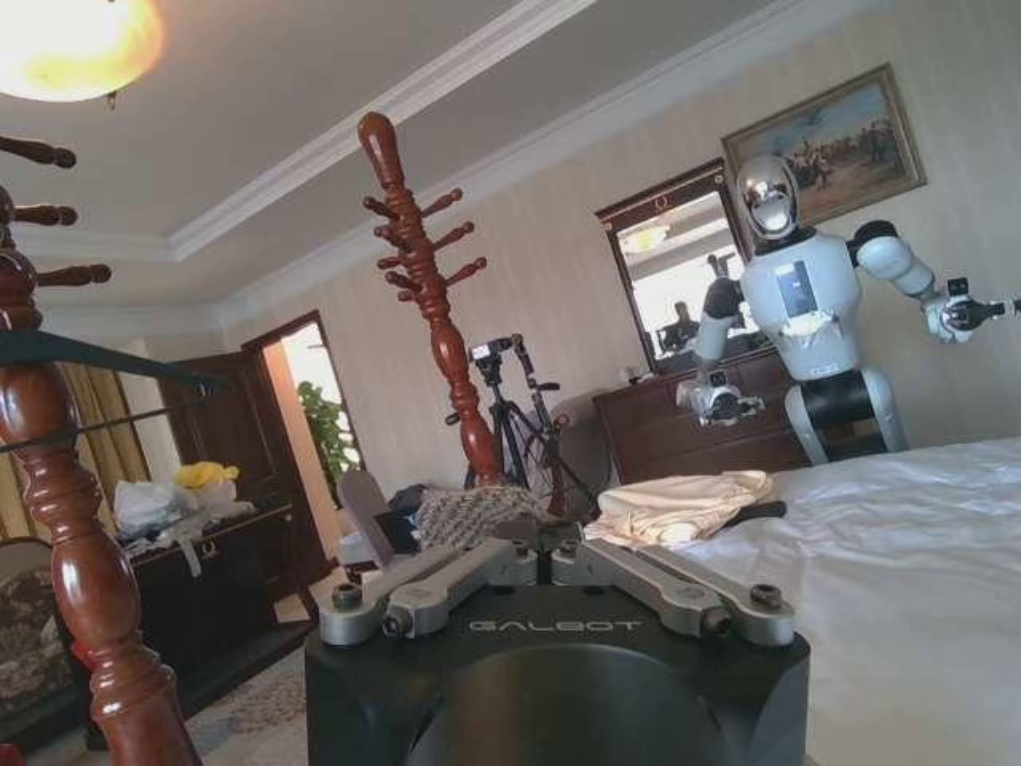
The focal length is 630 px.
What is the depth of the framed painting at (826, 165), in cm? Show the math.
Actual span ~ 59.6 cm
Edge pixels: (804, 102), (844, 213)
Span in the image = sqrt((844 - 804)**2 + (213 - 102)**2) = 118 px
Distance from the camera = focal length * actual span / span in the image = 630 * 59.6 / 118 = 318.2 cm
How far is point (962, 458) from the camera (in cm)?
132.4
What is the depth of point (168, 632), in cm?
312.7
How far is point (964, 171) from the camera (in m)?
2.87
